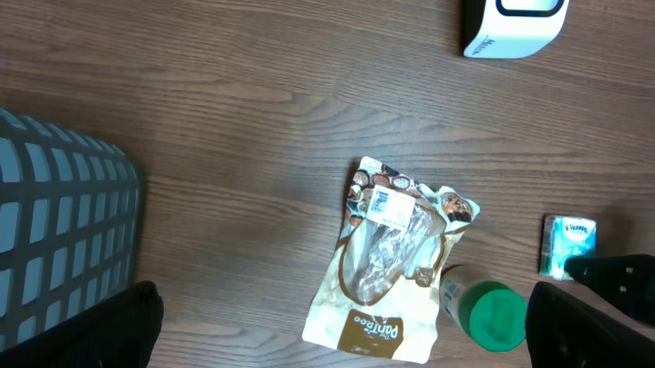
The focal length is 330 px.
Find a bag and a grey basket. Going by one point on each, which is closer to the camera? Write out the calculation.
Bag: pixel (372, 318), depth ≈ 37.5 cm
Grey basket: pixel (72, 180), depth ≈ 22.2 cm
Comparison: 22.2 < 37.5
Closer: grey basket
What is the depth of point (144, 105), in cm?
37.4
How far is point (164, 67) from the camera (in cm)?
37.4
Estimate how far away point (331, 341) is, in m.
0.398
